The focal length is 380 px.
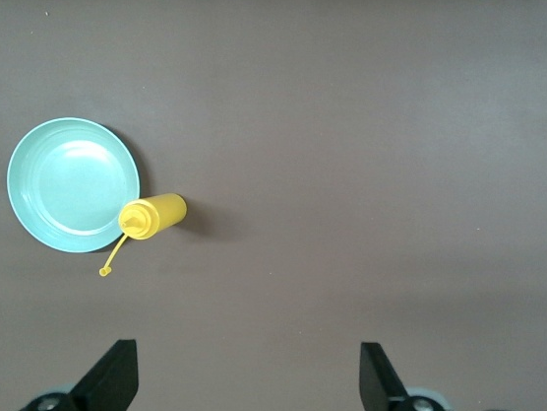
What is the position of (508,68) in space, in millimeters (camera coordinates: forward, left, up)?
(549, -341, 199)

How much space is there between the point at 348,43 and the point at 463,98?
0.187 meters

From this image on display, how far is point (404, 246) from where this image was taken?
0.578m

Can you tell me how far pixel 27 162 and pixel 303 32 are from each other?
0.454 m

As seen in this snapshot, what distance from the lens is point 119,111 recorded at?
22.60 inches

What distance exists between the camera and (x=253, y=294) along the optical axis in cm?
59.4

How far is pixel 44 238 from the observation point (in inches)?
22.80

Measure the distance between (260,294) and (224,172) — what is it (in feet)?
0.640

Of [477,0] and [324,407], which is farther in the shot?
[324,407]

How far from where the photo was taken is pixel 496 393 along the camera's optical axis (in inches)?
23.47

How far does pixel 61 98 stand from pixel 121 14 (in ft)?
0.504

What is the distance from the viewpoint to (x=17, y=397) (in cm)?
62.5

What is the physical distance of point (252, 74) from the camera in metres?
0.562

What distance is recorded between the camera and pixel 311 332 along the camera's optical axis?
0.597m

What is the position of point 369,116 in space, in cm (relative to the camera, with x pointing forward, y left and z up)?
(56.2, -14.1, 13.1)

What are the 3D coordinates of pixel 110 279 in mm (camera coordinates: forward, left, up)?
(600, 257, -117)

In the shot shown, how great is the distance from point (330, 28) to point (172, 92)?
24.8 centimetres

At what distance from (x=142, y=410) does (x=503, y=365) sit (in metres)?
0.588

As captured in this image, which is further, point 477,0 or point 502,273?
point 502,273

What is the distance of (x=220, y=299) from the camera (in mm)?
596
